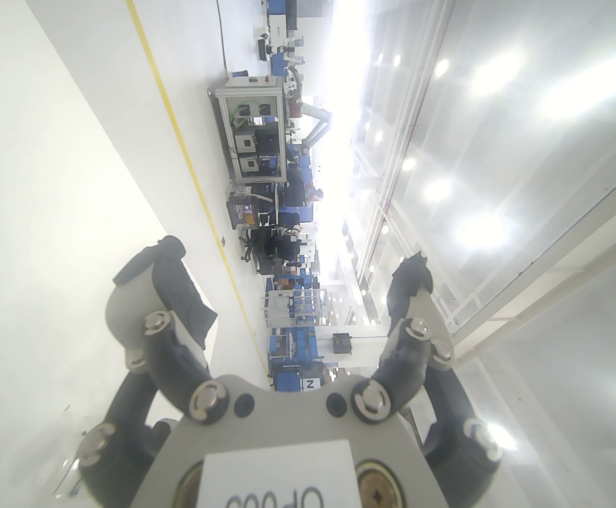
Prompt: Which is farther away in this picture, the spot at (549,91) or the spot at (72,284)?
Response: the spot at (549,91)

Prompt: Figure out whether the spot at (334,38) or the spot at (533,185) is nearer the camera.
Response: the spot at (533,185)

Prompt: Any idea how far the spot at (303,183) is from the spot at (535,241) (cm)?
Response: 360 cm

